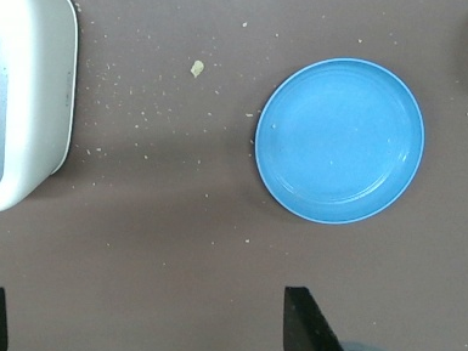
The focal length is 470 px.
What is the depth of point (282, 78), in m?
0.56
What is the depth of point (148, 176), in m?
0.58
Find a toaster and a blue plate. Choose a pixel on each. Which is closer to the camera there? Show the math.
Toaster: at (9, 23), depth ≈ 39.2 cm
Blue plate: at (340, 125), depth ≈ 56.2 cm
Depths: 39.2 < 56.2
Closer to the camera: toaster
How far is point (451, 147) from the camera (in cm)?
57.2
